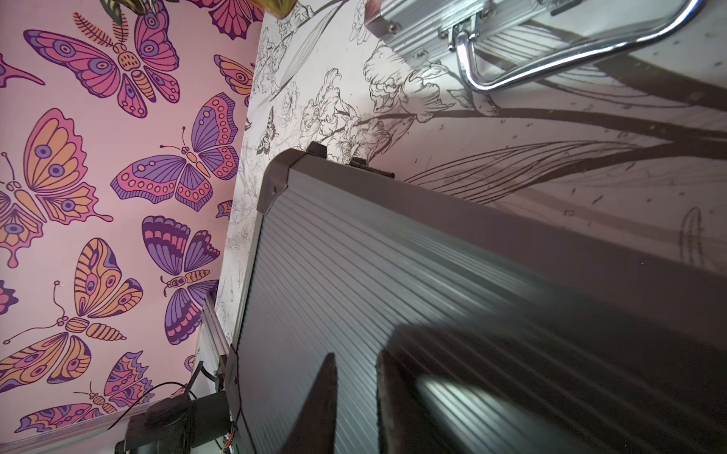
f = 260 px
The distance from the fingertips to the grey case @ (554, 338) is 6.3 centimeters.
